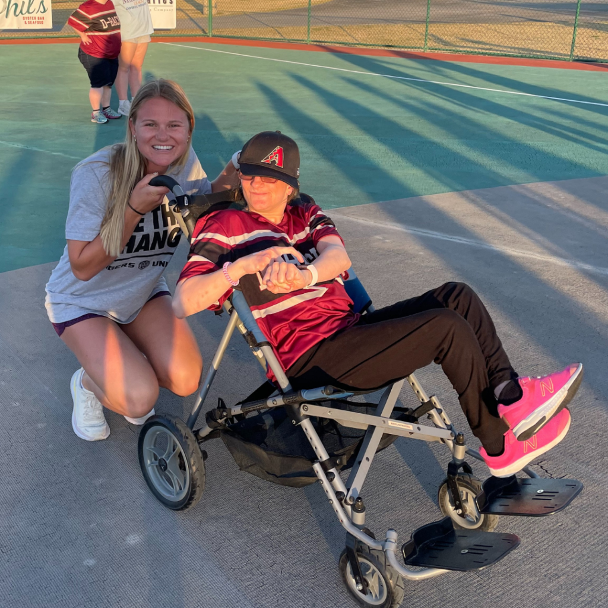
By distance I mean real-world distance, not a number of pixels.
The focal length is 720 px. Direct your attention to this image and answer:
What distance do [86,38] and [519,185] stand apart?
5627 mm

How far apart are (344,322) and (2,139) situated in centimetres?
705

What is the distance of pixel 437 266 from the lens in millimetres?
5281

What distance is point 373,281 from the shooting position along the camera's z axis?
5.02 m

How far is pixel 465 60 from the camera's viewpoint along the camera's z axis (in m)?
15.6

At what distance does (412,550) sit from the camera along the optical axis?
8.05 feet

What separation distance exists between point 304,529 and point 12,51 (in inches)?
605

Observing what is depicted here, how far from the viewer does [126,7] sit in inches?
351

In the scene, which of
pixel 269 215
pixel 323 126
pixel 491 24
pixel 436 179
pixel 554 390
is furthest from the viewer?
pixel 491 24

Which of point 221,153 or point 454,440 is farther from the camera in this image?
point 221,153

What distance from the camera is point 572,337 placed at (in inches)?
169

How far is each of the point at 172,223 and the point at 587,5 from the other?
33215mm

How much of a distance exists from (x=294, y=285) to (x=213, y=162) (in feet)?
18.0

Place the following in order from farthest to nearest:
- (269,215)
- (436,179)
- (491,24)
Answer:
(491,24)
(436,179)
(269,215)

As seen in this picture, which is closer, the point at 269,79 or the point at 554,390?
the point at 554,390

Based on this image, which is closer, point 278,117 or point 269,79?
point 278,117

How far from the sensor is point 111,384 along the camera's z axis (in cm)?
325

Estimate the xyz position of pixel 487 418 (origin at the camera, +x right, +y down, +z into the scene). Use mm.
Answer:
(624, 392, 2471)

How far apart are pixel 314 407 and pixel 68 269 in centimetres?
154

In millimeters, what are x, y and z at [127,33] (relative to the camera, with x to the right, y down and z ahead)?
(-2191, -3367, 9023)

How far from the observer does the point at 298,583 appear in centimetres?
260

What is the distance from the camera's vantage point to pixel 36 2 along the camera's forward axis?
645 inches

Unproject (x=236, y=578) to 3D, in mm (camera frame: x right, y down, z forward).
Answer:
(-244, 993, 2621)
